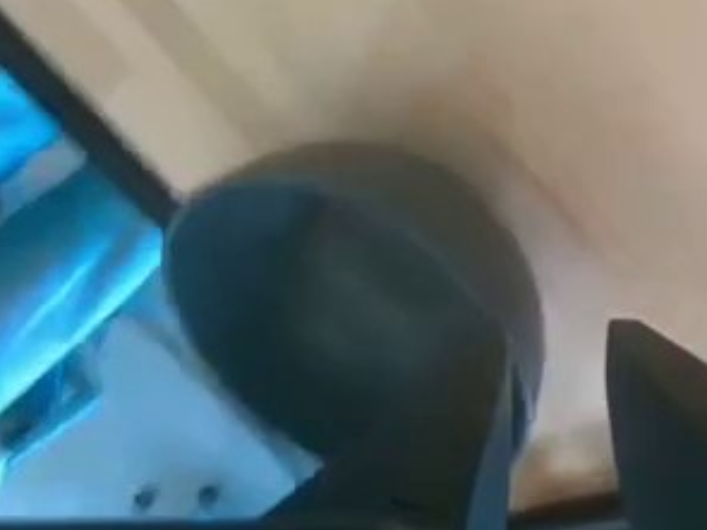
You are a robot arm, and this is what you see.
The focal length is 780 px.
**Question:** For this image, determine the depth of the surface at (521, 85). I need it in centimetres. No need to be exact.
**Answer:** 27 cm.

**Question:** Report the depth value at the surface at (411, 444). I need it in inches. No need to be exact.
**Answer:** 3 in.

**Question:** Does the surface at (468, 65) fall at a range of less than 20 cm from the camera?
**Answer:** Nope.

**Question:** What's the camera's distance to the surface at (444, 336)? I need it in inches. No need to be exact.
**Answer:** 13 in.

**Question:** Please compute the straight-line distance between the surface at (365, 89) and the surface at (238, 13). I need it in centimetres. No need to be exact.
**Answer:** 6 cm.

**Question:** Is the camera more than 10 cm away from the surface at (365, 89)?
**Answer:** Yep.

